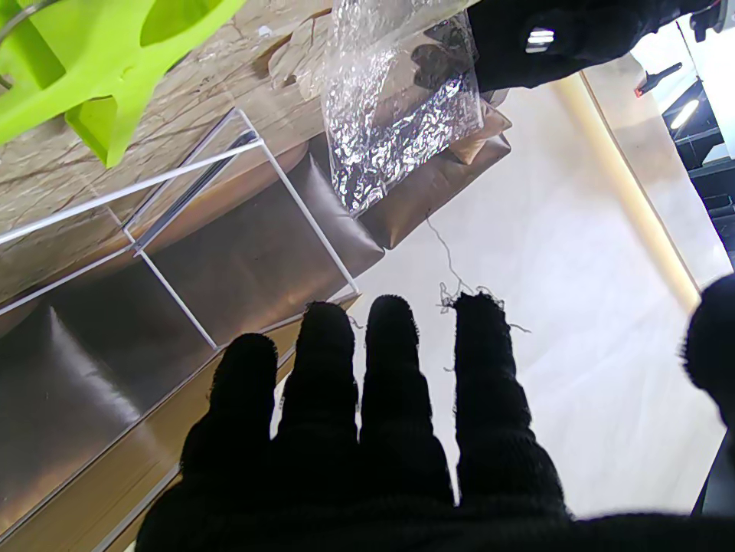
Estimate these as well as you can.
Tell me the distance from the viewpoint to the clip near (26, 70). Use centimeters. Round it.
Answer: 12 cm.
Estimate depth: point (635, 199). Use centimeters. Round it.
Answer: 100 cm.
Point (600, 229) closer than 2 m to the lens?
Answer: Yes.
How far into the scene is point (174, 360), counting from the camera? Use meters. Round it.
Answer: 0.52 m.
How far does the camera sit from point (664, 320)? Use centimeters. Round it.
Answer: 92 cm.
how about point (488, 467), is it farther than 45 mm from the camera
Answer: Yes.
